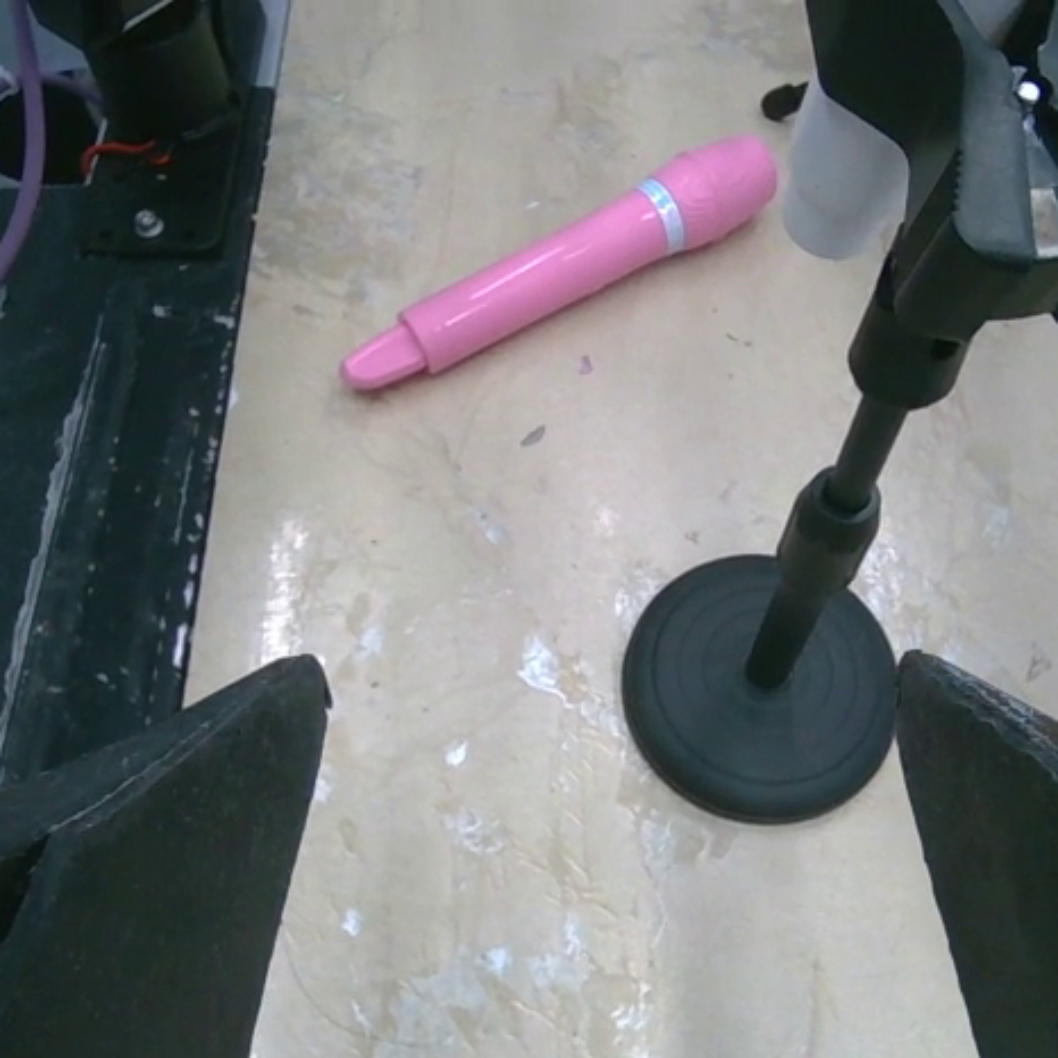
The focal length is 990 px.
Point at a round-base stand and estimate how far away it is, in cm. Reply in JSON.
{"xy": [768, 754], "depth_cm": 37.2}
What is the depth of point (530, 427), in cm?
45.3
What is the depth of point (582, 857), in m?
0.365
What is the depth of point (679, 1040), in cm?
33.8
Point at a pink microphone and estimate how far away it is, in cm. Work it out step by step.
Pixel: (693, 203)
Opposite edges: (342, 375), (771, 161)
Apparent span = √((771 − 342)² + (375 − 161)²) = 479 px
Real span ≈ 23.4 cm
Depth = focal length × real span / apparent span = 990 × 23.4 / 479 = 48.4 cm
